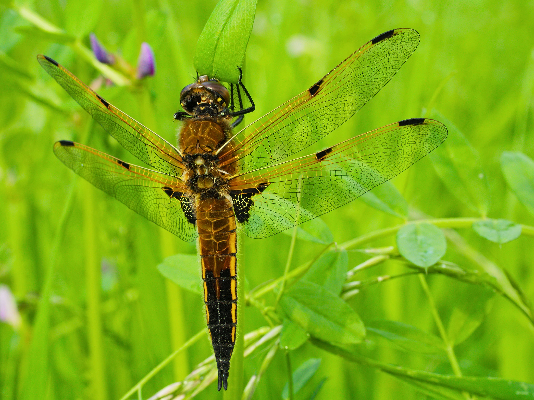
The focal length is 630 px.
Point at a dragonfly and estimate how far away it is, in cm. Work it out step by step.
Position in the image: (249, 162)
Endpoints: (104, 191), (441, 124)
Span in the image = sqrt((441 - 104)^2 + (191 - 124)^2) = 344 px
Actual span ≈ 4.8 cm
Distance = focal length * actual span / span in the image = 630 * 4.8 / 344 = 8.8 cm
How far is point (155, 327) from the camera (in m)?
0.119
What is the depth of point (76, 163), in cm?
9.4
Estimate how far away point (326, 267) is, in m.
0.084
